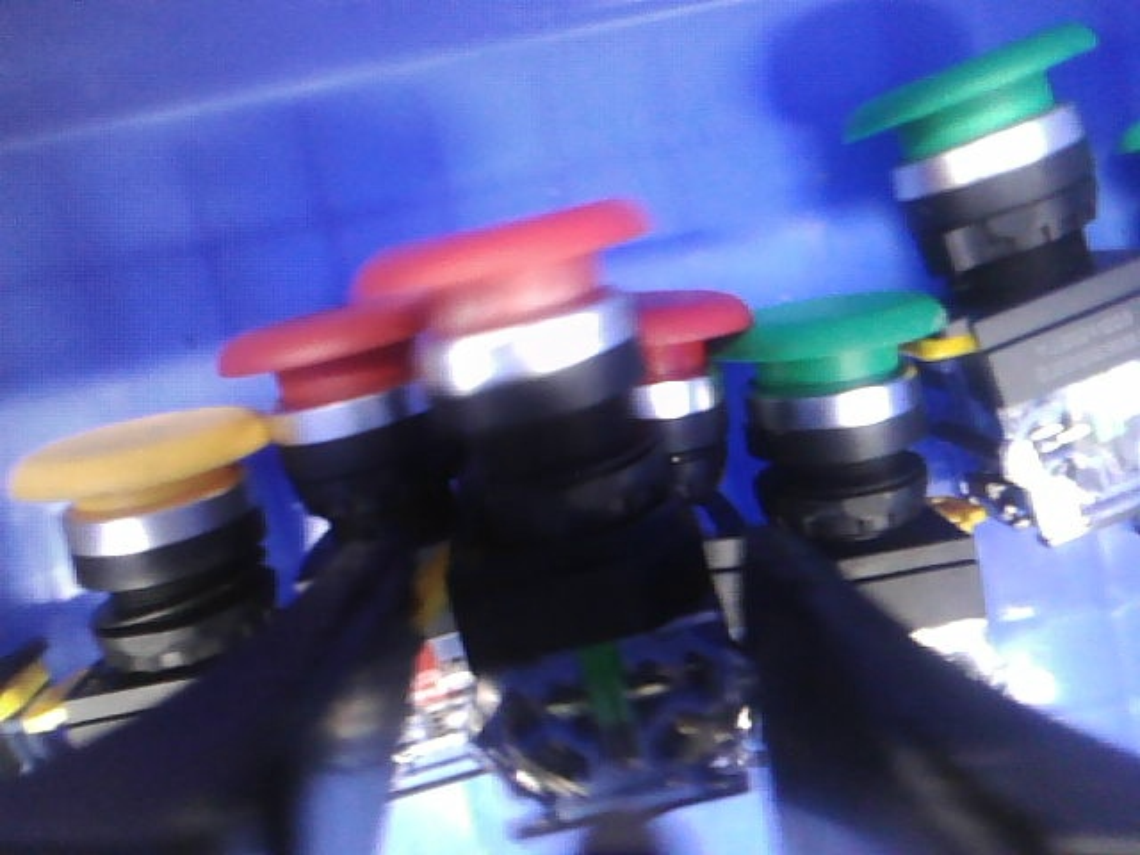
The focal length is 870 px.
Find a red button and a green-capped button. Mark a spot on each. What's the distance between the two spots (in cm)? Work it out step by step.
Red button: pixel (339, 355), depth ≈ 12.6 cm
Green-capped button: pixel (994, 89), depth ≈ 13.3 cm
Gap across the image ≈ 10.5 cm
Depth gap = 13.3 - 12.6 = 0.7 cm
Total distance = √(gap across the image² + depth gap²) = √(10.5² + 0.7²) = 10.5 cm
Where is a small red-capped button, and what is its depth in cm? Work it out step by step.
Position in the image: (679, 321)
Edges: (691, 290), (700, 373)
Apparent span = √((700 - 691)² + (373 - 290)²) = 83 px
Real span ≈ 1.3 cm
Distance = focal length × real span / apparent span = 870 × 1.3 / 83 = 13.6 cm
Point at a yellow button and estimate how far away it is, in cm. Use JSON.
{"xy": [155, 462], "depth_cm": 12.6}
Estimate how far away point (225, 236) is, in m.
0.157
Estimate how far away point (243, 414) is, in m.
0.141
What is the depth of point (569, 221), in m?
0.103
